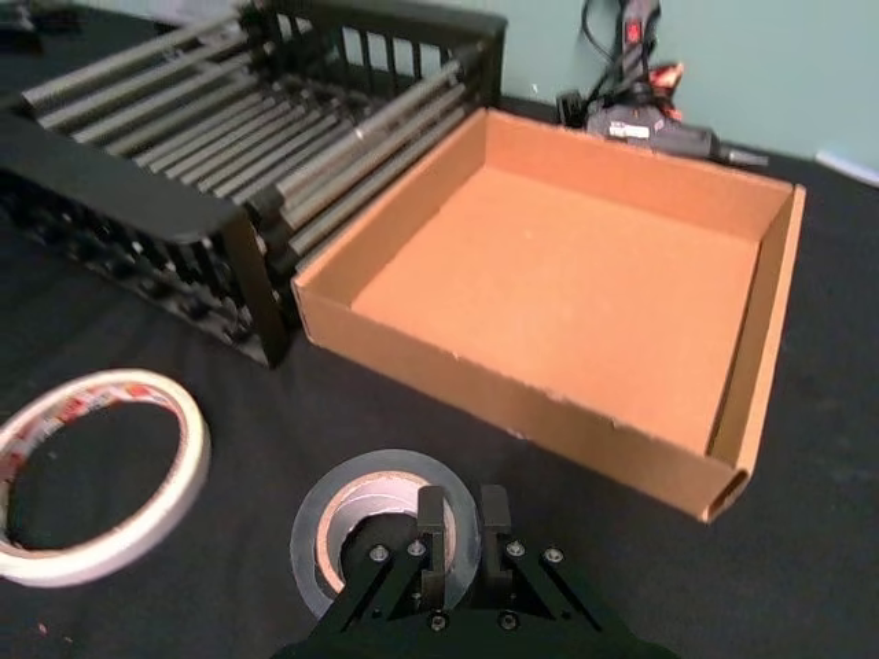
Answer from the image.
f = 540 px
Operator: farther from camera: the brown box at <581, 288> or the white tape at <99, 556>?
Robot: the brown box
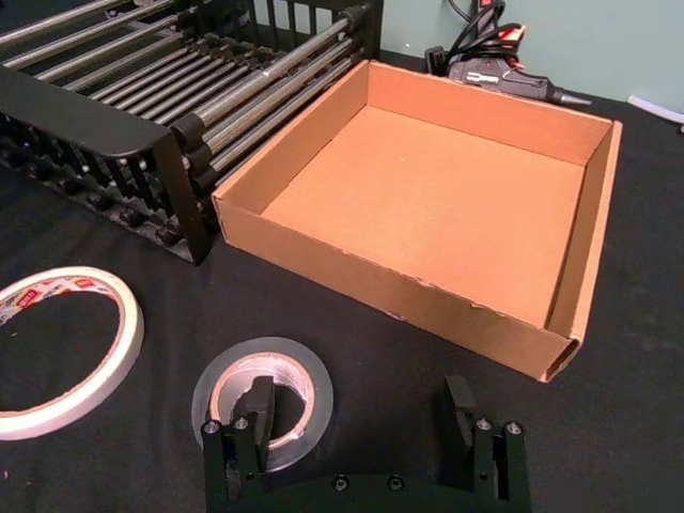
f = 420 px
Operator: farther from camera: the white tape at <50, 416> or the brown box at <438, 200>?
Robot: the brown box
